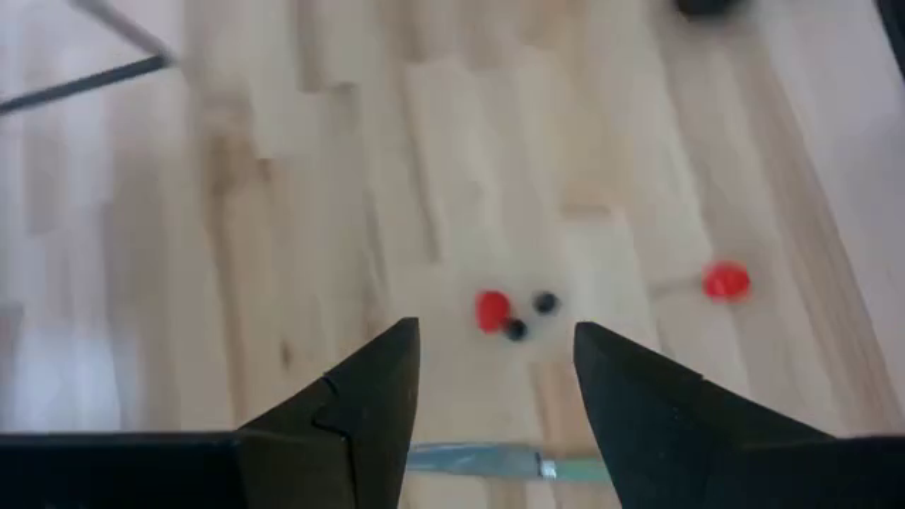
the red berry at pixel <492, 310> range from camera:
0.301 m
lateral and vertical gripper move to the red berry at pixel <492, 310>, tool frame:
0.013 m right, then 0.079 m down
